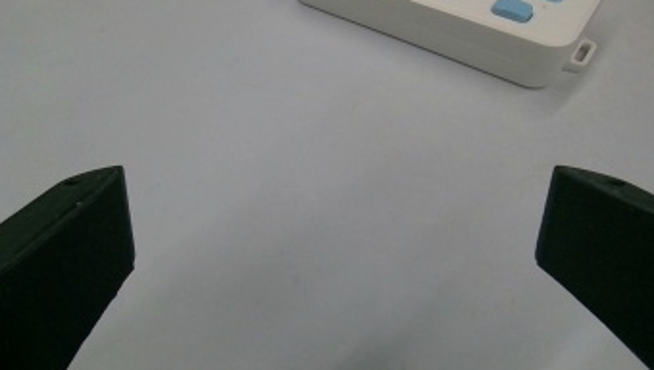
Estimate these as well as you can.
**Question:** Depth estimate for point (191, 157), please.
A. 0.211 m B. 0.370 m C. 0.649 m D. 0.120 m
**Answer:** A. 0.211 m

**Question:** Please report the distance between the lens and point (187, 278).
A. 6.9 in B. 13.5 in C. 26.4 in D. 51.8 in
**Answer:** A. 6.9 in

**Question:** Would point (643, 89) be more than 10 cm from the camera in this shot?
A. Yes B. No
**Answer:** A. Yes

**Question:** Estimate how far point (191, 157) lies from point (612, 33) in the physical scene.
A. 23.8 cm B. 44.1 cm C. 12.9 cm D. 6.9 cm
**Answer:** A. 23.8 cm

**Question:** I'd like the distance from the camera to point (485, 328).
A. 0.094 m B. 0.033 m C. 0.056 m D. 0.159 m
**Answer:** D. 0.159 m

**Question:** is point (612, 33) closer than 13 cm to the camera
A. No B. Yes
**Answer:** A. No

